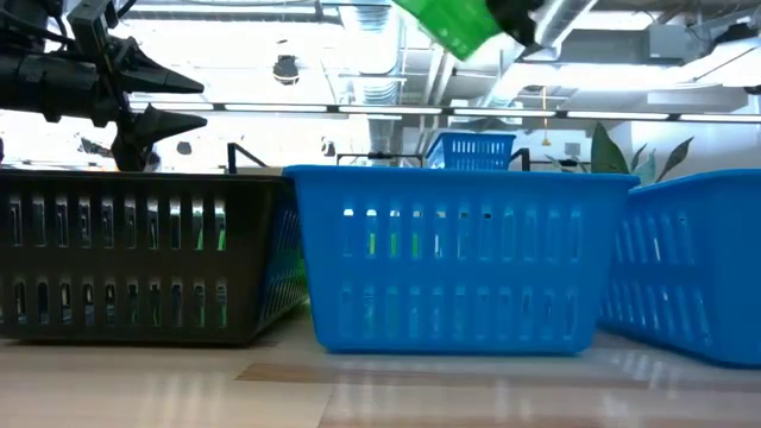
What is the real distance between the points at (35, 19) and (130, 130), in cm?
13.0
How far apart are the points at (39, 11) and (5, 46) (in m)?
0.049
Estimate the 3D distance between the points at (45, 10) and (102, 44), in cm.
10.4
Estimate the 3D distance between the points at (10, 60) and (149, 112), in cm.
11.8
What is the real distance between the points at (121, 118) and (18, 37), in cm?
10.9
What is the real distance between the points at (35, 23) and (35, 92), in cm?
7.9
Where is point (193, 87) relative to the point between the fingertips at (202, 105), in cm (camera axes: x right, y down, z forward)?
0.0, -1.2, -2.3
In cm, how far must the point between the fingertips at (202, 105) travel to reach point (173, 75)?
4.0
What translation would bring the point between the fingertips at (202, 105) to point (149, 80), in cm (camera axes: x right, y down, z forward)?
-3.0, -1.1, -4.9
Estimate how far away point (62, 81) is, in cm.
37.2
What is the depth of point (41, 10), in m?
0.392
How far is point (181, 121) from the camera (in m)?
0.435
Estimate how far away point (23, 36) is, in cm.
38.6
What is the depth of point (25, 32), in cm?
38.0
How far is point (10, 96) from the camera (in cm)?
36.8
